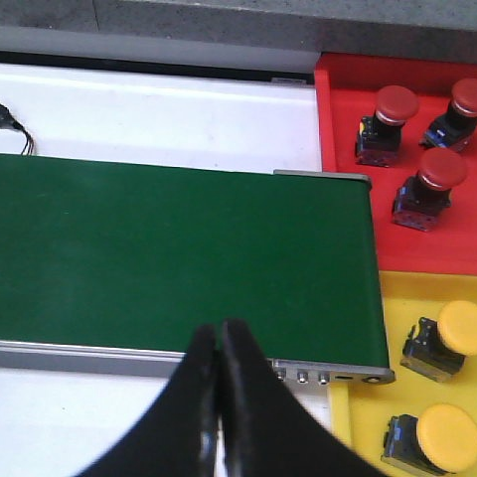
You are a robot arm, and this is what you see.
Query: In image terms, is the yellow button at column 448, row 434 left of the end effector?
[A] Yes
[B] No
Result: [B]
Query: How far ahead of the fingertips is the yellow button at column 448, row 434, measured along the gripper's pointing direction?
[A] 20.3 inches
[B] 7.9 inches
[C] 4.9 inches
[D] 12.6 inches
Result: [C]
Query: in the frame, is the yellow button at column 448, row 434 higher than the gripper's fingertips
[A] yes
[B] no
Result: [B]
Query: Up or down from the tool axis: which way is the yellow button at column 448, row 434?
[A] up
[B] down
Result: [B]
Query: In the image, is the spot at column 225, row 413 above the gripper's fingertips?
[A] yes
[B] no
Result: [B]
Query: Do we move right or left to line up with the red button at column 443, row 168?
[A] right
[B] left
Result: [A]
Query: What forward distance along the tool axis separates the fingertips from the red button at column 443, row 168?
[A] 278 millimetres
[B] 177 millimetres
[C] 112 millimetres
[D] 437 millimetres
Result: [A]
